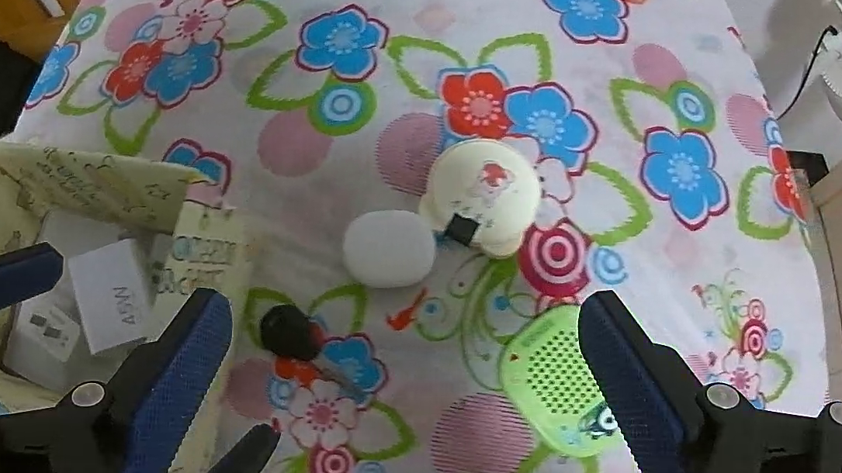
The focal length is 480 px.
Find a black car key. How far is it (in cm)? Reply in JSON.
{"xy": [292, 333], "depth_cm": 26.6}
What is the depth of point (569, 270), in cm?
28.6
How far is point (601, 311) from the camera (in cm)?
9.9
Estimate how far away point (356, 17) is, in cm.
39.2
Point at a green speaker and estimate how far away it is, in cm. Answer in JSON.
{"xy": [554, 371], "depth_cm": 25.0}
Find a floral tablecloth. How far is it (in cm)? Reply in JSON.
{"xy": [346, 115], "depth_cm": 34.4}
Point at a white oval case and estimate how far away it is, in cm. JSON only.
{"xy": [388, 250], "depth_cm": 28.0}
